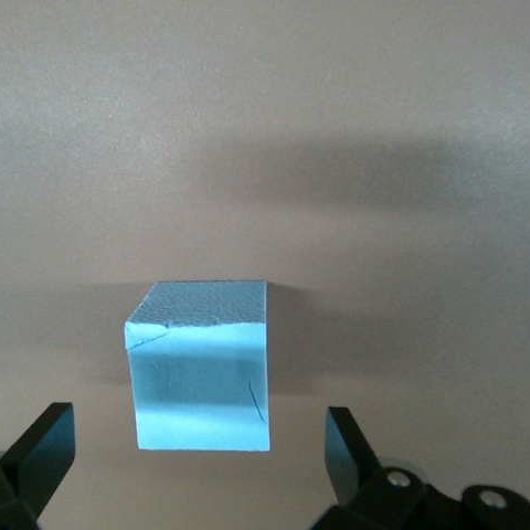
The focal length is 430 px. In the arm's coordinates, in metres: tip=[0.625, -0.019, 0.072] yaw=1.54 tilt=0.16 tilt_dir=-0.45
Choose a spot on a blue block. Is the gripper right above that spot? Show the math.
Blue block: at (198, 369)
Where the gripper would land: (206, 404)
Gap right in the image: about -0.003 m
Gap up in the image: about 0.017 m
Image right, in the arm's axes = (cos(yaw), sin(yaw)) = (cos(1.54), sin(1.54)) = (0.031, 1.000)
Image up, in the arm's axes = (-sin(yaw), cos(yaw)) = (-1.000, 0.031)
Move = gap right * image right + gap up * image up = -0.003 * (0.031, 1.000) + 0.017 * (-1.000, 0.031) = (-0.017, -0.002) m
Target = tip + move = (0.625, -0.019) + (-0.017, -0.002) = (0.608, -0.021) m
Length of the move = sqrt((-0.017)^2 + (-0.002)^2) = 0.017 m
Lined up (within 0.02 m)? 0.017 < 0.02, so yes
